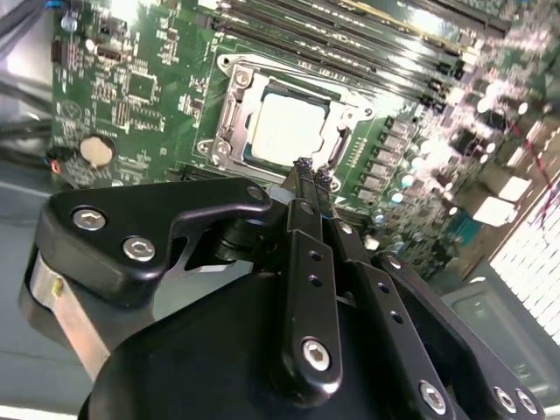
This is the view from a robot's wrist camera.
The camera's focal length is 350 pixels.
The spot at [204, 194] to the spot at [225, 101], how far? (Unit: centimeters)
around 12.7 centimeters
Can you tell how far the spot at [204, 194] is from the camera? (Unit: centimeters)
around 10.0 centimeters
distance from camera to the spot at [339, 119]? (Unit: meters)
around 0.219 meters
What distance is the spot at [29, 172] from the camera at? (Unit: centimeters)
around 25.0 centimeters
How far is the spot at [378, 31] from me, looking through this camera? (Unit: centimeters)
around 19.6 centimeters
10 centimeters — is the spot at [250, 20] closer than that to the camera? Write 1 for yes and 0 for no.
0
